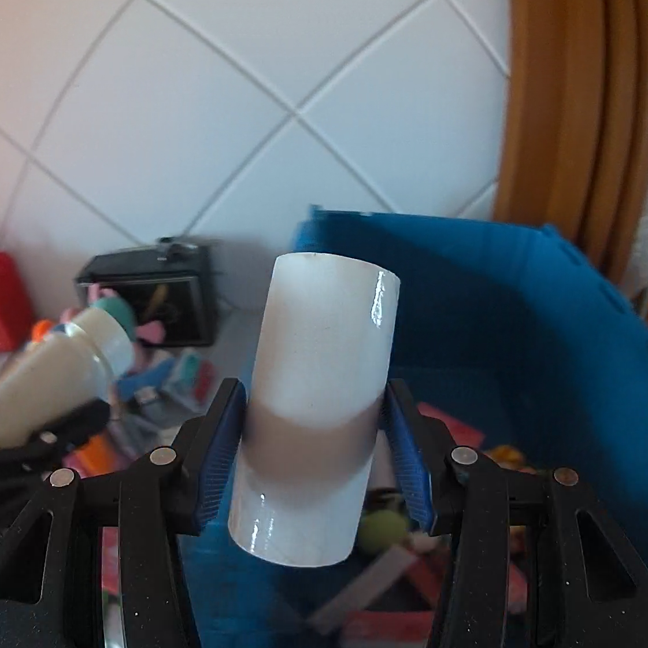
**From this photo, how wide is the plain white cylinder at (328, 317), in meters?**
It's about 0.040 meters across.

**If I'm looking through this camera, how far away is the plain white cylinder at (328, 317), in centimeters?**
About 10.3 centimeters from the camera.

